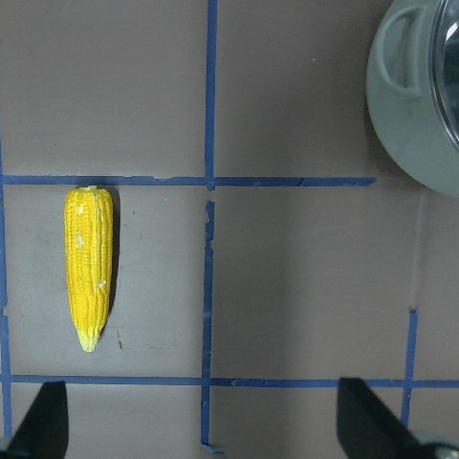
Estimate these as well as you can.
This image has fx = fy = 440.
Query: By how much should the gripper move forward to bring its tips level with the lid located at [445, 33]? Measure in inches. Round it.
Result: Roughly 8 in.
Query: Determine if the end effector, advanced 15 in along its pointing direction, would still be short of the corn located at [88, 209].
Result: no
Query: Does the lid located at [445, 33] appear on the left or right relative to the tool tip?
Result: It's right for the lid located at [445, 33].
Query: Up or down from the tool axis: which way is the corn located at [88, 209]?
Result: It's up in the gripper's frame.
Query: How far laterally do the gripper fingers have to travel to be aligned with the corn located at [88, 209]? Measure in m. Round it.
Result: 0.09 m left, more or less.
